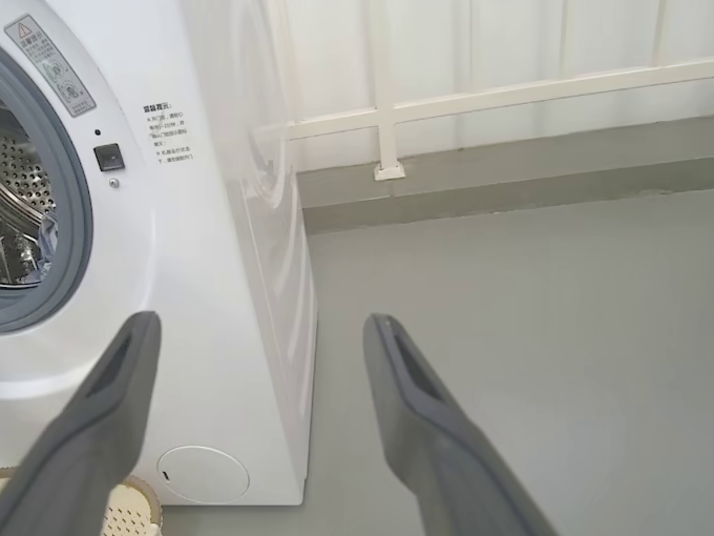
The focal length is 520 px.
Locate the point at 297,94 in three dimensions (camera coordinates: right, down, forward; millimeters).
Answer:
(-129, -382, 1114)

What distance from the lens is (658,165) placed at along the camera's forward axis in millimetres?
1106

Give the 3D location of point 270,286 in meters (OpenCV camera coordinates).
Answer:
(-0.087, 0.019, 0.510)

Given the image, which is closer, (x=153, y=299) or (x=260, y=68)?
(x=153, y=299)

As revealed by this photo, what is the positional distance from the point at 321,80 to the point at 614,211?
634mm

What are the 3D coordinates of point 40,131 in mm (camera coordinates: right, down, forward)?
(-248, -107, 361)

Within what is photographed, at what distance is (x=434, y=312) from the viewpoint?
2.897 feet

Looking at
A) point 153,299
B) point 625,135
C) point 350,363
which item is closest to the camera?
point 153,299

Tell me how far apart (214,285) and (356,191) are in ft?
2.420

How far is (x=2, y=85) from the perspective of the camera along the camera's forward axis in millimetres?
339

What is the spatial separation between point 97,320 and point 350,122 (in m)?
0.784

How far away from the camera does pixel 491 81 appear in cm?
116.4

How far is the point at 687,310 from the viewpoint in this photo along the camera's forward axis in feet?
2.716

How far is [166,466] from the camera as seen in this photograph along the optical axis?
54.1 cm

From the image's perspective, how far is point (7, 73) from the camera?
1.102 ft

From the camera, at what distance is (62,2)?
304mm

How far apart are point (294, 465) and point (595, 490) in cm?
30.9

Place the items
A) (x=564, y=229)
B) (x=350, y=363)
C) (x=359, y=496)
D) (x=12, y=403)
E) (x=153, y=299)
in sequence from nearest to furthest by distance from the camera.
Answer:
(x=153, y=299)
(x=12, y=403)
(x=359, y=496)
(x=350, y=363)
(x=564, y=229)

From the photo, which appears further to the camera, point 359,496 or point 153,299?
point 359,496

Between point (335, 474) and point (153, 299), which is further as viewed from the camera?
point (335, 474)

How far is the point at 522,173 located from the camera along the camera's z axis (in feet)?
3.739

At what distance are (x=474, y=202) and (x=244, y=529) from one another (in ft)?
2.586

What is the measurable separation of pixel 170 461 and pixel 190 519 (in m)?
0.096
